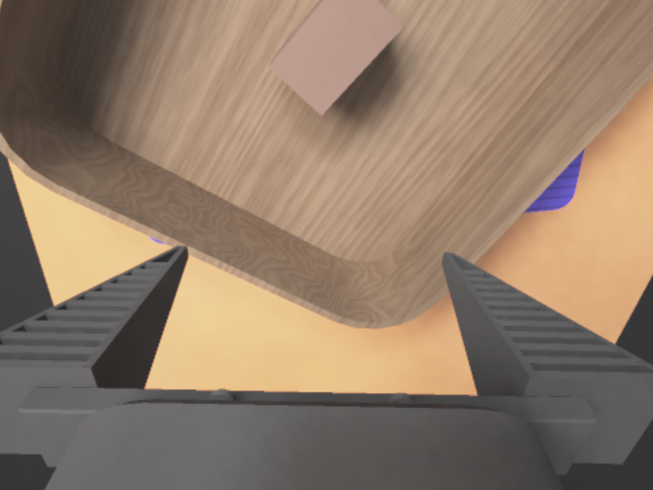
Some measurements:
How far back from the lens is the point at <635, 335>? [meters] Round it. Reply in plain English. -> The camera is separated from the point at <635, 335> by 1.41m.
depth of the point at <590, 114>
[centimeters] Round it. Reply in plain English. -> The distance between the lens and the point at <590, 114> is 23cm.
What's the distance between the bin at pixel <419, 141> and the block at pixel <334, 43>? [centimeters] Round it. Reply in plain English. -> The distance separating the bin at pixel <419, 141> and the block at pixel <334, 43> is roughly 11cm.
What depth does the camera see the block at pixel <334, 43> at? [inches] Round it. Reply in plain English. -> The distance between the lens and the block at pixel <334, 43> is 9in.
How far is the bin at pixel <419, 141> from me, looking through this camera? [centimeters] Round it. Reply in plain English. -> The bin at pixel <419, 141> appears at a camera distance of 30cm.
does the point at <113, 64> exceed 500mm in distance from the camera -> No
